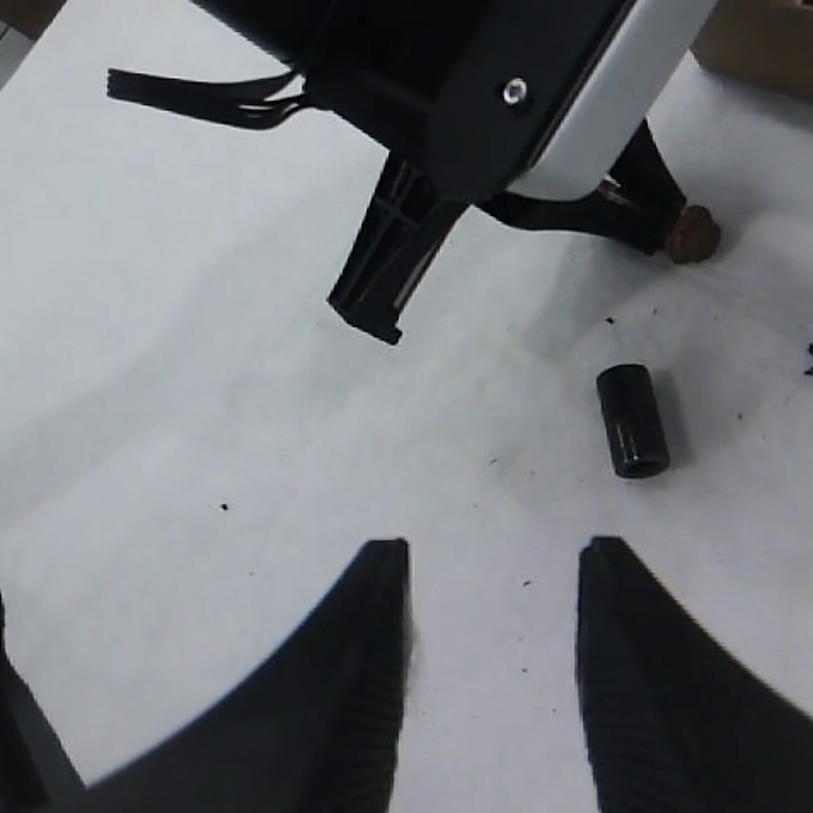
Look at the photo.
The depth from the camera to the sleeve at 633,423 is 26 centimetres.
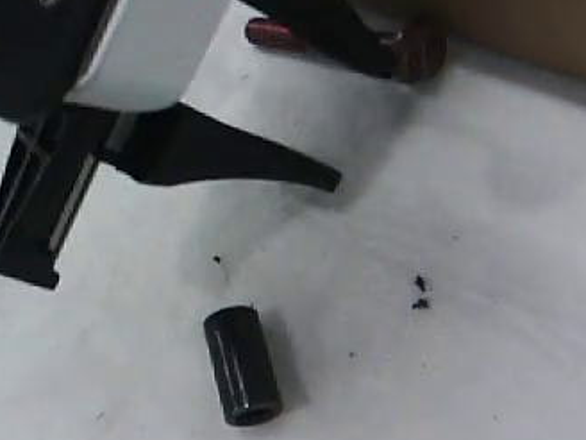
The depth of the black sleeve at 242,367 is 27 centimetres.
